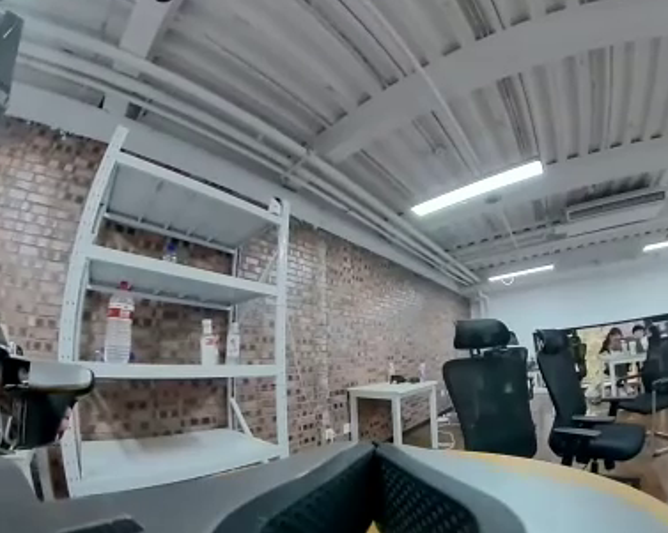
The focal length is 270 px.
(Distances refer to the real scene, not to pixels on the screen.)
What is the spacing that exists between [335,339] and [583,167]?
2895 millimetres

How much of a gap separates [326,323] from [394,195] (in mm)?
1624

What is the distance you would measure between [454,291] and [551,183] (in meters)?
2.723

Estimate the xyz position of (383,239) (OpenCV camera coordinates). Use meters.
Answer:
(0.589, -0.329, 3.219)

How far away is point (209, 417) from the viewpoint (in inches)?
57.87

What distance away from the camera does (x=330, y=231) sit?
8.615ft

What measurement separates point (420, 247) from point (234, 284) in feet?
8.296

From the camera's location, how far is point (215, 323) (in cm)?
169.1

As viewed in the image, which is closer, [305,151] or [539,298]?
[305,151]

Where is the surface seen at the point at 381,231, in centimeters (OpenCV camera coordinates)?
(51.5, -39.7, 292.8)

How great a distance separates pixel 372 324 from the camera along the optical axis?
2744mm

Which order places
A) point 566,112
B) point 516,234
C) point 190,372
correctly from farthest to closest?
point 516,234
point 566,112
point 190,372

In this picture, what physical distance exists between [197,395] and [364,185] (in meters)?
2.407

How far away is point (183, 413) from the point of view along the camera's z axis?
54.33 inches

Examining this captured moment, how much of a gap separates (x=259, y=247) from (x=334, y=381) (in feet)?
4.197

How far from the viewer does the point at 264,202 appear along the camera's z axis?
7.184 ft

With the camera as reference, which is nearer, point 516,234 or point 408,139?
point 408,139

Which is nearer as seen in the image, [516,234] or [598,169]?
[598,169]

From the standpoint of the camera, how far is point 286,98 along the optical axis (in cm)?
190.4

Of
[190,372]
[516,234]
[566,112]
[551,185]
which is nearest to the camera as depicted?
[190,372]

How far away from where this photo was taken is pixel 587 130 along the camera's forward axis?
1636 millimetres

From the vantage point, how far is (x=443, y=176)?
2610mm

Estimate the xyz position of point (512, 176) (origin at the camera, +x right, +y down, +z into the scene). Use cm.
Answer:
(124.2, -69.8, 164.7)
